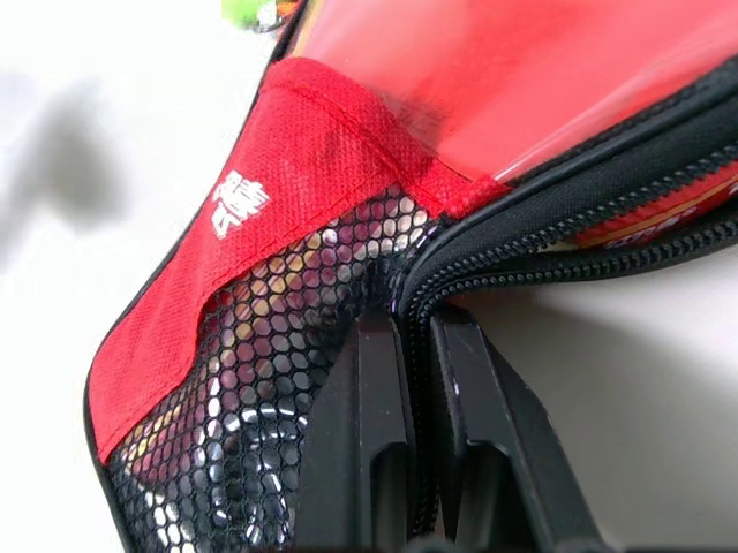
Operator: quick q: the surface at (600, 194) farther from cam than the surface at (21, 114)?
Robot: No.
Operator: What's the camera's distance to the surface at (409, 229)?
Robot: Approx. 9.2 cm.
Operator: Find the depth of the surface at (325, 149).
Robot: Approx. 9.5 cm.
Operator: Give an estimate of the distance between the surface at (232, 255) and the surface at (600, 194).
Robot: Approx. 7.2 cm.
Operator: From the camera's point of view, is the surface at (473, 222) more than 10 cm away?
Robot: No.
Operator: Find the depth of the surface at (232, 255).
Robot: Approx. 10.0 cm.
Operator: How far off is the surface at (638, 372) from whoever took this picture?
Robot: Approx. 8.4 cm.
